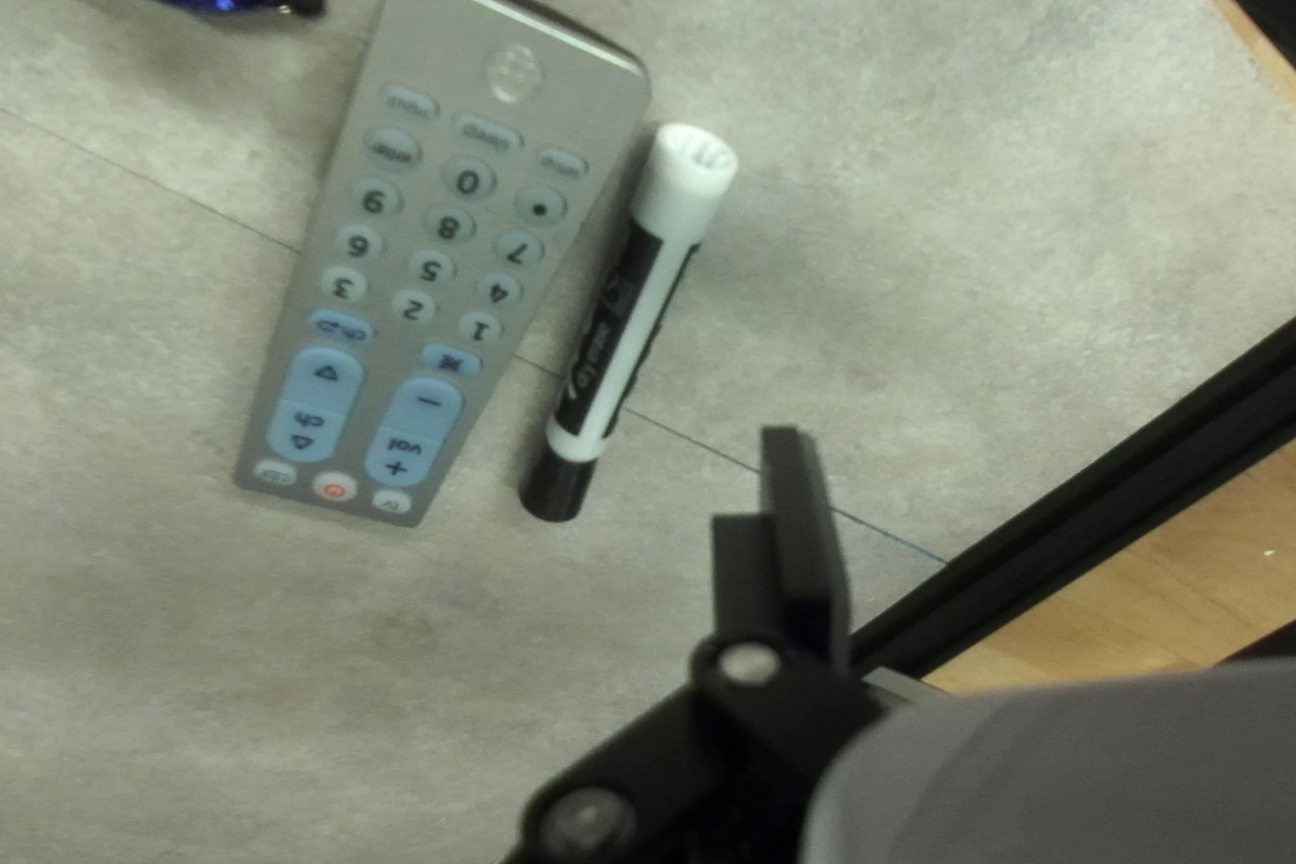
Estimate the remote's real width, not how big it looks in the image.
0.047 m.
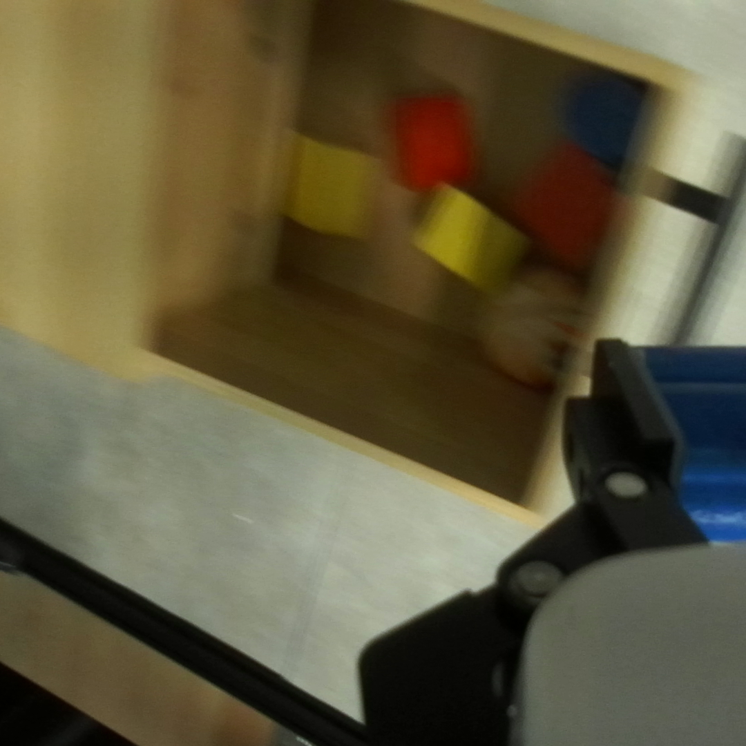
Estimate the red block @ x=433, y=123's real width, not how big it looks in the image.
0.037 m.
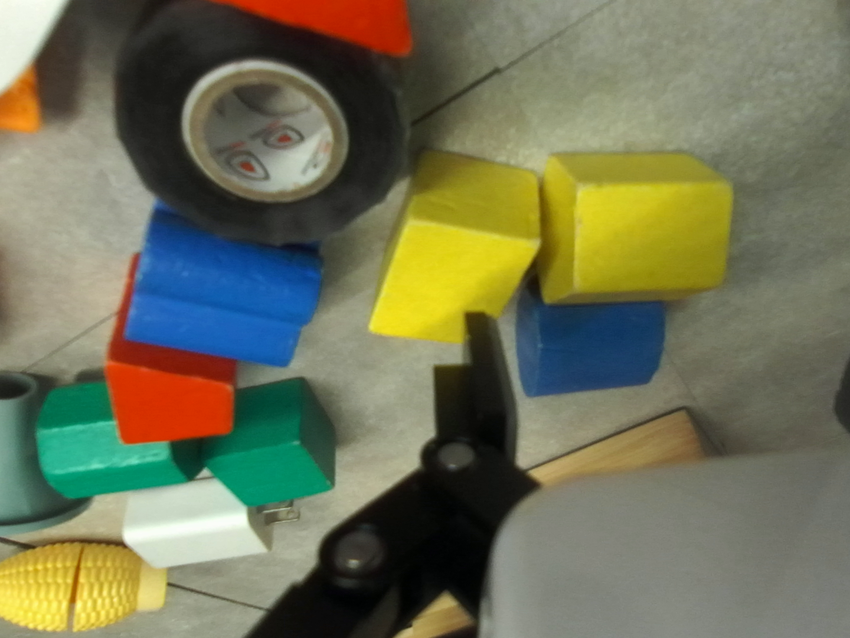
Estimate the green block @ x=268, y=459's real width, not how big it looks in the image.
0.049 m.
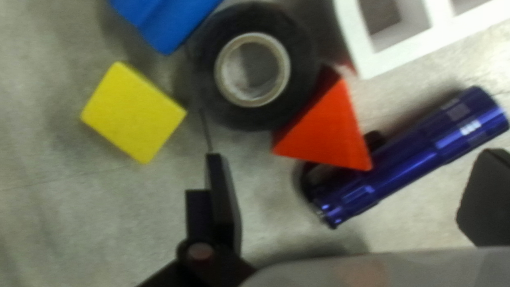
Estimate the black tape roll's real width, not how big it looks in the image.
0.052 m.
